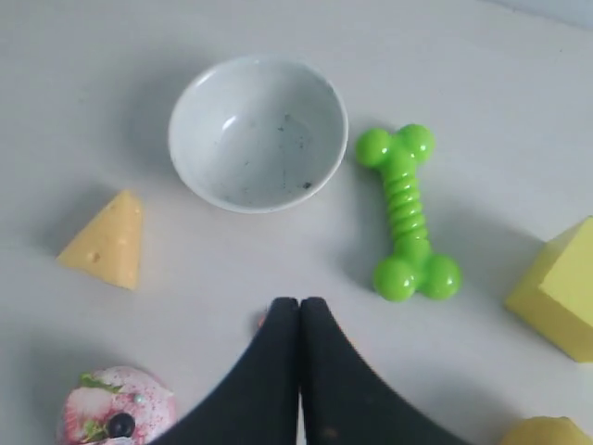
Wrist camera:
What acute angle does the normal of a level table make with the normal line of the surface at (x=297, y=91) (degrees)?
70

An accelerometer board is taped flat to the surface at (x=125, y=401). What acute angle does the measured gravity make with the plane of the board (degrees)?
79

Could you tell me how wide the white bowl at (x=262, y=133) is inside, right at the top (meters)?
0.116

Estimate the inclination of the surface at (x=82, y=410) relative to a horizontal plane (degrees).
22

